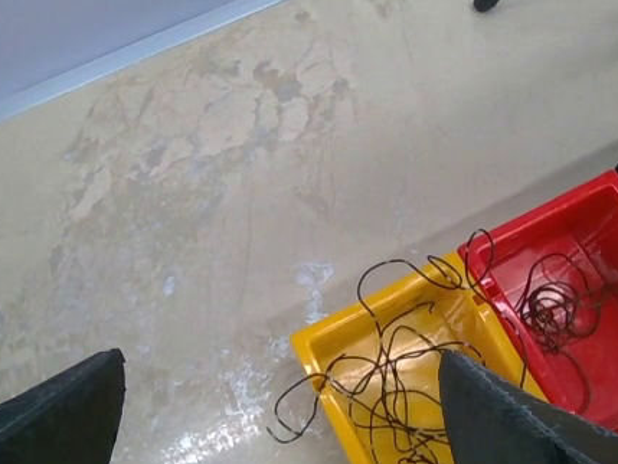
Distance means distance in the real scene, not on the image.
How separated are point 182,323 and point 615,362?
32.2cm

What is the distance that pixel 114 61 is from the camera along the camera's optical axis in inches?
20.17

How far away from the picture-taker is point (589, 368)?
39.7 centimetres

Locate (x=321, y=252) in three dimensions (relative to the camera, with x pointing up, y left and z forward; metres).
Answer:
(-0.017, -0.010, 0.441)

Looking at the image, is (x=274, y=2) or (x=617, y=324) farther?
(x=274, y=2)

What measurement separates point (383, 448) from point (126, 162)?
0.309 metres

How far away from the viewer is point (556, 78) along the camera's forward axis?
1.582ft

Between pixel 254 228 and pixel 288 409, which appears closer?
pixel 288 409

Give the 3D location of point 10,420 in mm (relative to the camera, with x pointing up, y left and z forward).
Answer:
(-32, 50, 92)

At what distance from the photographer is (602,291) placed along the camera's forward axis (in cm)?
41.4

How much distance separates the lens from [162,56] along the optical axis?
0.510 m

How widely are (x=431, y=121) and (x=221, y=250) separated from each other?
0.669ft

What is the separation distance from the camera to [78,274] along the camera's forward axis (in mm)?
445

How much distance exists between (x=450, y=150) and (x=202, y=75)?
224 millimetres

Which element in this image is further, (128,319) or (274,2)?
(274,2)

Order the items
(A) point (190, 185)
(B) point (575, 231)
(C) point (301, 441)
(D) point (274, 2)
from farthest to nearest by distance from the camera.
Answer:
(D) point (274, 2), (A) point (190, 185), (B) point (575, 231), (C) point (301, 441)

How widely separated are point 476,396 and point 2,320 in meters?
0.426

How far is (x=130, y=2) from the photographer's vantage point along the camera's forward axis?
500 millimetres

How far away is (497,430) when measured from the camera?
100mm

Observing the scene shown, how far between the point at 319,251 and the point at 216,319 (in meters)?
0.095

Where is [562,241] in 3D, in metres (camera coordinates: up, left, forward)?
(-0.007, -0.194, 0.427)

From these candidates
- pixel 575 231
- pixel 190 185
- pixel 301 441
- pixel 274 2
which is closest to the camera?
pixel 301 441

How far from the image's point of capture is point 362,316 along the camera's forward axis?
1.144 feet
